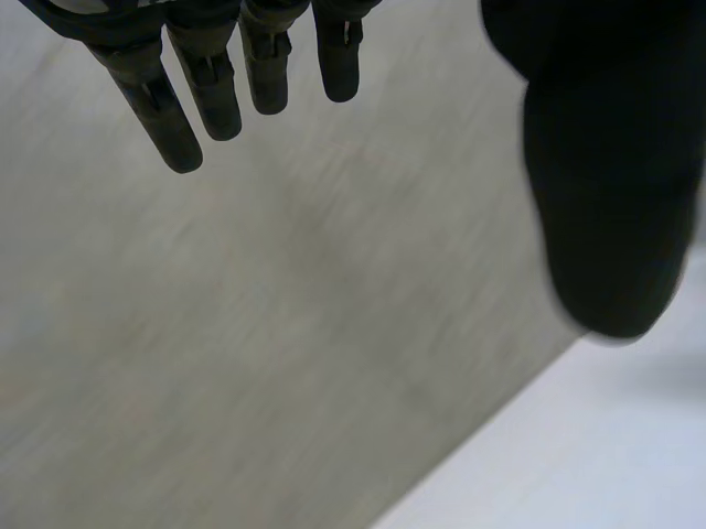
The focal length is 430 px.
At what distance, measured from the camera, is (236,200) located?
0.616 m

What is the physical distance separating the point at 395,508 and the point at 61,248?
0.563 meters

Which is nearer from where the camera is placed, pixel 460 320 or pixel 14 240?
pixel 14 240

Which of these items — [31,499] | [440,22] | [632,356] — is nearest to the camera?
[31,499]

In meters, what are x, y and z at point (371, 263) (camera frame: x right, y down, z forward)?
(0.026, -0.007, 0.665)

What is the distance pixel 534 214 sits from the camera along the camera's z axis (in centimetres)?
77.9

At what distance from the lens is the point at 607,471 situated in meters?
0.445

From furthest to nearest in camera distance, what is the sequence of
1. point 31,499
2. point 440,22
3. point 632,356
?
point 440,22
point 632,356
point 31,499

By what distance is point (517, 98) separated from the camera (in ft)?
2.635

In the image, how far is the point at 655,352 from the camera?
0.584 meters

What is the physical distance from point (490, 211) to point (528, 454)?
39.2cm

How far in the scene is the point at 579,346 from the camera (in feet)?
2.374

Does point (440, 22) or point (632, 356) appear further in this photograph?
point (440, 22)

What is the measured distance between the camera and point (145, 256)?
0.568 metres

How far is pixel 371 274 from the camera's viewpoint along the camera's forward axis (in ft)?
2.173

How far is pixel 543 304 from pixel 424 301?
0.756 feet

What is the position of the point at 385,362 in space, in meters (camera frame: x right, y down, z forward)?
(0.047, 0.141, 0.649)

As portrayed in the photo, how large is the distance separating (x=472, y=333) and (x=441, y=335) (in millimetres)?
57

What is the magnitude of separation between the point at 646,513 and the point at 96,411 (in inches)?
23.35

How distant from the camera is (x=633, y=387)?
21.32 inches

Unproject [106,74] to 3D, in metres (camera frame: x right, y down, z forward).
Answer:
(-0.337, -0.265, 0.585)

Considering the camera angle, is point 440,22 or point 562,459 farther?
point 440,22

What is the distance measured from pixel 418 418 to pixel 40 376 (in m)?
0.502
